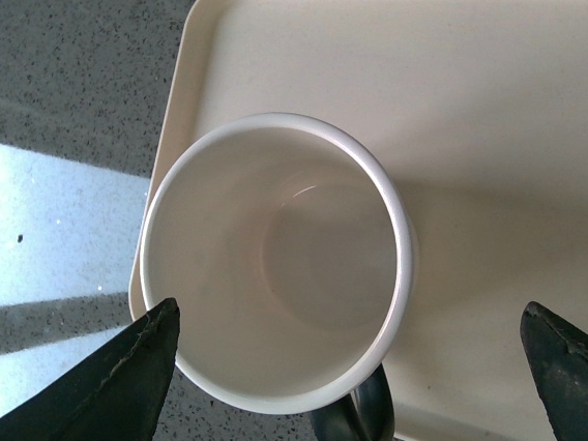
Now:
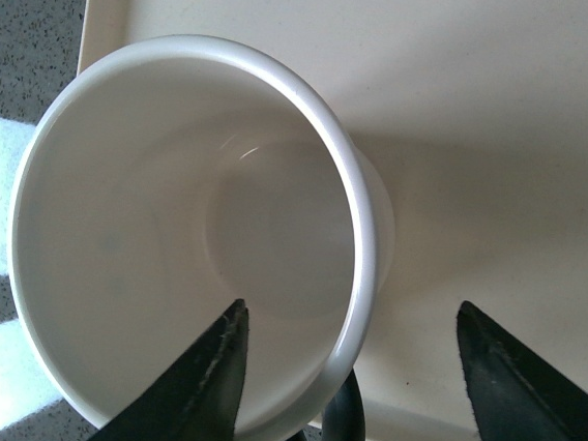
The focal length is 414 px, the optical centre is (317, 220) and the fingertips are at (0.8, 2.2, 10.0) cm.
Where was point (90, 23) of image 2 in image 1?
[176, 88]
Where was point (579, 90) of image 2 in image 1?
[566, 150]
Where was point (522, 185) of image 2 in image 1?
[523, 223]
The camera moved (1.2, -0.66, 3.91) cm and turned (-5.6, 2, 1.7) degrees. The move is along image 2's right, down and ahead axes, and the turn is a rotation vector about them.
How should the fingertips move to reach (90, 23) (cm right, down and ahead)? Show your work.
In image 1: (176, 88)
Lens distortion: small
Corrected for the turn = (176, 88) rotated by (5.6, -2, -1.7) degrees = (149, 45)
Parallax in x = 149 − 90 = 59 px
Pixels from centre = 149 − 317 = -168 px
Depth = (focal length × move right − pixels from centre × move ahead) / parallax = (414 × 1.2 − (-168) × 3.91) / 59 = (496.8 − (-656.88)) / 59 = 1153.68 / 59 = 19.6 cm
Right of the camera ≈ -10.9 cm
Down from the camera ≈ -9.4 cm
From the fingertips = (right, down, depth) − fingertips = (-10.9, -9.4, 19.6) − (0.8, 2.2, 10.0) = (-11.7, -11.6, 9.6) cm
Is that point where the fingertips would close? no
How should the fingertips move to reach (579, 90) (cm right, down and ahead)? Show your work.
In image 1: (566, 150)
Lens distortion: small
Corrected for the turn = (566, 150) rotated by (5.6, -2, -1.7) degrees = (549, 102)
Parallax in x = 549 − 579 = -30 px
Pixels from centre = 549 − 317 = 232 px
Depth = (focal length × move right − pixels from centre × move ahead) / parallax = (414 × 1.2 − 232 × 3.91) / (-30) = (496.8 − 907.12) / (-30) = -410.32 / (-30) = 13.7 cm
Right of the camera ≈ 8.8 cm
Down from the camera ≈ -4.4 cm
From the fingertips = (right, down, depth) − fingertips = (8.8, -4.4, 13.7) − (0.8, 2.2, 10.0) = (8.0, -6.6, 3.7) cm
Is that point where the fingertips would close? no
